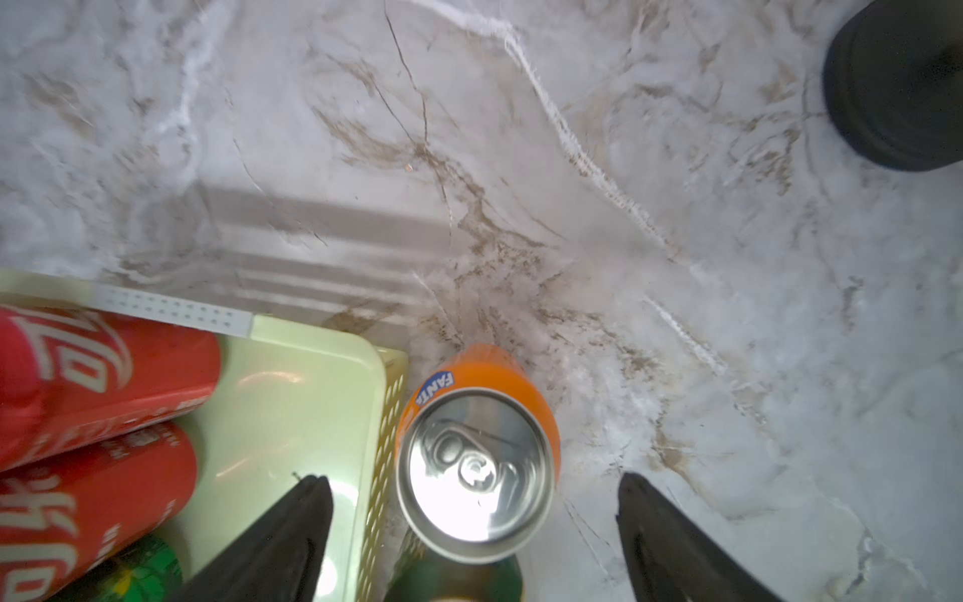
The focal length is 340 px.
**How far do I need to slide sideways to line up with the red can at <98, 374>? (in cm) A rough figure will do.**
Left by 17 cm

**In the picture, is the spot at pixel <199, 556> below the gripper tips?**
Yes

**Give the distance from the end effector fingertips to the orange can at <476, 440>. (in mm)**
24 mm

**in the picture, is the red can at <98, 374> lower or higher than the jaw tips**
Higher

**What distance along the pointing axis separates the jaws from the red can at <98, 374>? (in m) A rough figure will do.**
0.06 m

